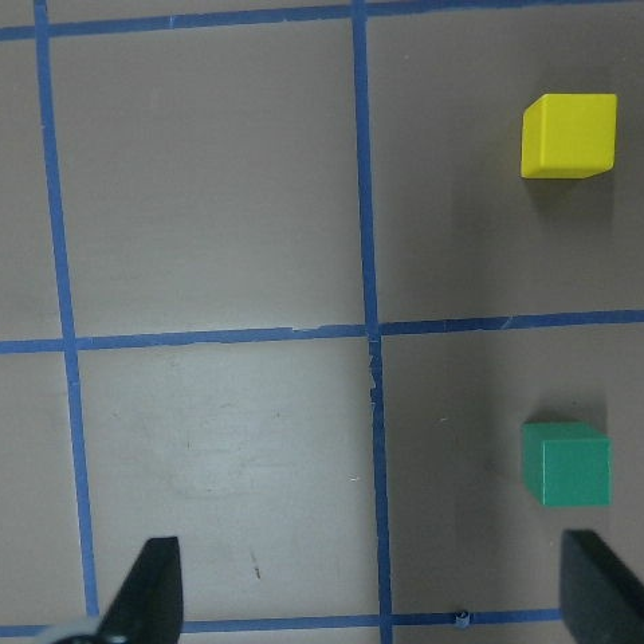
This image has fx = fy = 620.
- Would you mind estimating how wide the yellow cube located at x=569, y=128 is (m)? Just the number.
= 0.062
- To grasp the green block located at x=565, y=455, what opening width is needed (m)? Just the number.
= 0.061
- What's the depth of the green block located at x=565, y=455 in this frame (m)? Just the number.
= 0.438
